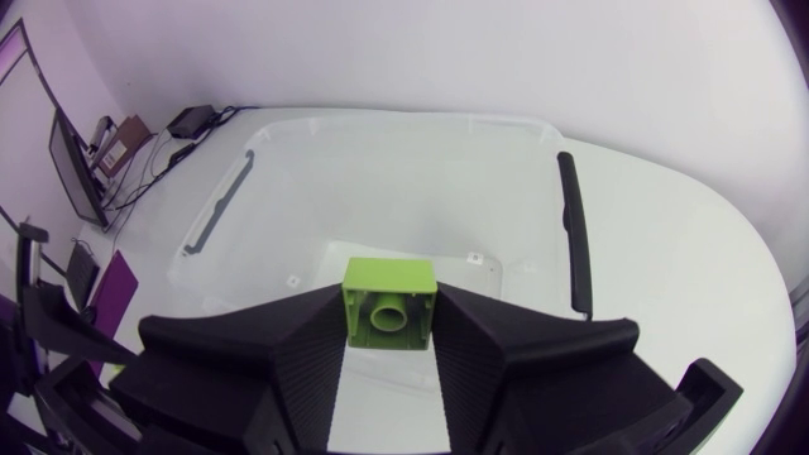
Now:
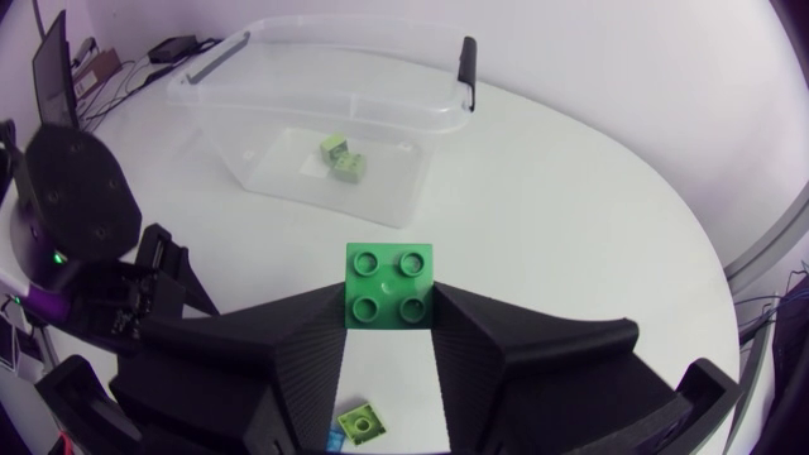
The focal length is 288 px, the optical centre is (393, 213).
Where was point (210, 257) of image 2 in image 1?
hidden
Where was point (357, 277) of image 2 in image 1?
moved
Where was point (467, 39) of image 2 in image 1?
[561, 157]
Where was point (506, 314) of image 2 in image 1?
on the gripper
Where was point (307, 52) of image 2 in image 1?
[336, 163]
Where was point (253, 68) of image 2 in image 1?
[273, 191]
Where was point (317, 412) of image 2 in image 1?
on the gripper
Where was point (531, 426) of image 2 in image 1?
on the gripper
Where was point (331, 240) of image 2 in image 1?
[408, 394]
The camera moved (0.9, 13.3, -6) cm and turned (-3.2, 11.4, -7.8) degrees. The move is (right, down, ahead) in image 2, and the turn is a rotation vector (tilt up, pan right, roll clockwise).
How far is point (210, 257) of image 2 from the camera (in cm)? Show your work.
In image 1: hidden, so can't triangulate
Depth by eye ≈ 29.0 cm
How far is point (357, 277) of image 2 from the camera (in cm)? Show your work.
In image 1: it moved, so can't triangulate
Depth by eye ≈ 9.7 cm
